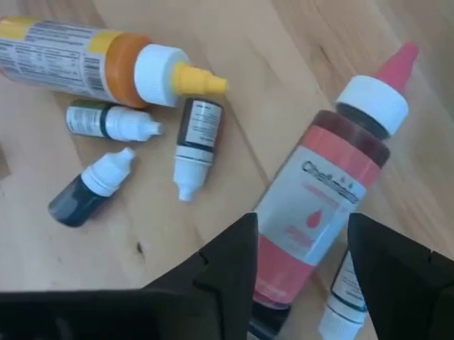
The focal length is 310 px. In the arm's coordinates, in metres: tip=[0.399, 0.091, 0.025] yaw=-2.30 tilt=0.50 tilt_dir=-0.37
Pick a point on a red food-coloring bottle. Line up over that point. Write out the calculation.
Red food-coloring bottle: at (316, 203)
Where the gripper would land: (305, 223)
Gap right in the image ≈ 0.004 m
Gap up in the image ≈ 0.008 m
Image right, in the arm's axes = (cos(yaw), sin(yaw)) = (cos(-2.30), sin(-2.30)) = (-0.666, -0.746)
Image up, in the arm's axes = (-sin(yaw), cos(yaw)) = (0.746, -0.666)
Move = gap right * image right + gap up * image up = 0.004 * (-0.666, -0.746) + 0.008 * (0.746, -0.666) = (0.003, -0.008) m
Target = tip + move = (0.399, 0.091) + (0.003, -0.008) = (0.402, 0.083) m
Distance to move = sqrt(0.003^2 + (-0.008)^2) = 0.009 m
Lined up to begin with (within 0.02 m)? 0.009 < 0.02, so yes
